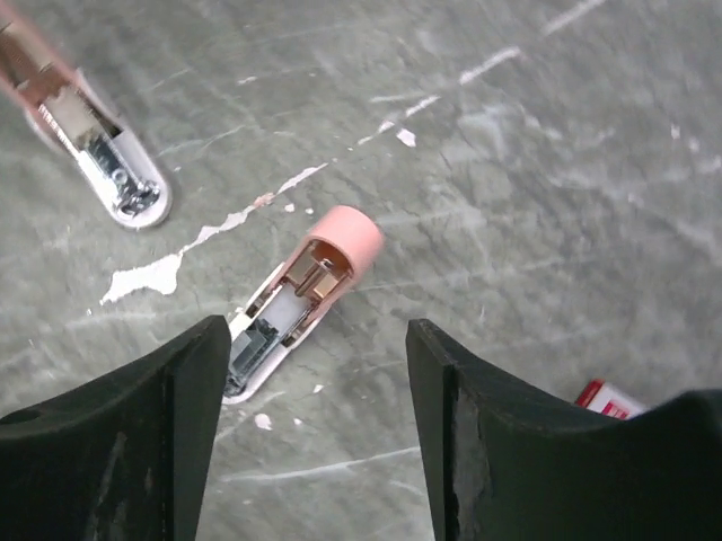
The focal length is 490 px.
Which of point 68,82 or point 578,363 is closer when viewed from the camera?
point 68,82

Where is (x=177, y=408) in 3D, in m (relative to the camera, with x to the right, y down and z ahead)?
(-0.037, 0.028, 0.098)

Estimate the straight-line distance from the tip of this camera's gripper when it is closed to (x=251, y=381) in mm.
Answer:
83

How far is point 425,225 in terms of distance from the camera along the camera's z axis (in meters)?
0.220

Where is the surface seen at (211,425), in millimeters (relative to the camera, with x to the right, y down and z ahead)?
(-39, 40, 124)

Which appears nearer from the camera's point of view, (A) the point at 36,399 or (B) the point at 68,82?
(B) the point at 68,82

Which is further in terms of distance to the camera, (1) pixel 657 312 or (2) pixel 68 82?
(1) pixel 657 312

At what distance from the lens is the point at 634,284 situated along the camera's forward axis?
228 mm

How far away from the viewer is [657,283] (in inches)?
9.01

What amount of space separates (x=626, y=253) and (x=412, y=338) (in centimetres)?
14.5

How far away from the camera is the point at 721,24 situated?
0.225 metres

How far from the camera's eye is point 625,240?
227 millimetres

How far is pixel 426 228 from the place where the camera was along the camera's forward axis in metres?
0.220

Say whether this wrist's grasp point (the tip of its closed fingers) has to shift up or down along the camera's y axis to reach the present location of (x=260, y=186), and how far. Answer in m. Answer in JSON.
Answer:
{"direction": "up", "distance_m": 0.055}

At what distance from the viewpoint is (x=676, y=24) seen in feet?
0.734

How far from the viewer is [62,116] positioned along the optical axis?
187mm

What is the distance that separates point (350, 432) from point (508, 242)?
11.1 cm

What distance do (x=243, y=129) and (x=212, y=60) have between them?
0.107 feet

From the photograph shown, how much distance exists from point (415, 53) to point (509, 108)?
4.8 cm

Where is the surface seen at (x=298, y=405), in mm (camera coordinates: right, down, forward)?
(-29, 61, 219)

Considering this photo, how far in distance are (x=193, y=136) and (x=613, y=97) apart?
0.616 feet

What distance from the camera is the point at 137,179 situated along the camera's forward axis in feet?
0.653

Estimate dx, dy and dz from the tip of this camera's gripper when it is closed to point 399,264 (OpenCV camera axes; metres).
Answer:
(0.030, -0.021, 0.071)

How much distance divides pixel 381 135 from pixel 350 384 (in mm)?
112

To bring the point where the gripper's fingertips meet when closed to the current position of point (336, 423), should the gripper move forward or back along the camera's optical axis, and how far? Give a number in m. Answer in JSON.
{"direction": "forward", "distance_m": 0.072}
